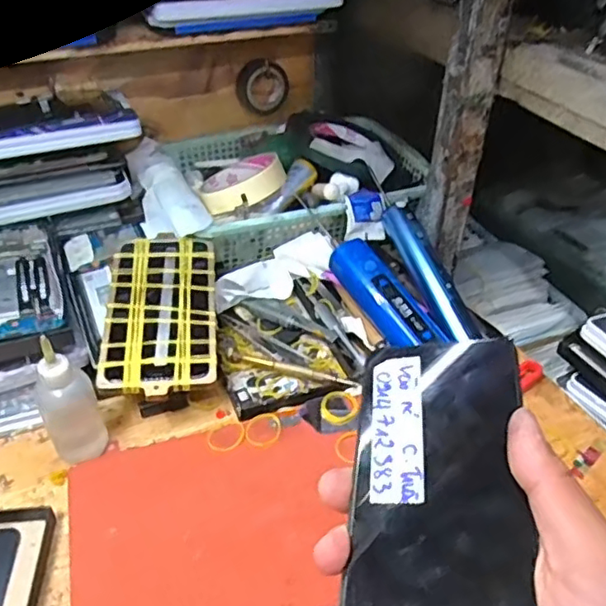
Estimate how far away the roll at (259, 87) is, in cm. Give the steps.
Opposite edges: (262, 58), (262, 116)
True size across the line of sight ≈ 6.4 cm
Size in pixels = 116 − 58 = 58 px
Focal length ≈ 610 px
Depth = focal length × true size ÷ size in pixels = 610 × 6.4 ÷ 58 = 67.3 cm
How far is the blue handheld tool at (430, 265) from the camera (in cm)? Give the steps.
Opposite edges: (390, 204), (466, 340)
True size across the line of sight ≈ 13.8 cm
Size in pixels = √((466 − 390)² + (340 − 204)²) = 156 px
Depth = focal length × true size ÷ size in pixels = 610 × 13.8 ÷ 156 = 54.0 cm
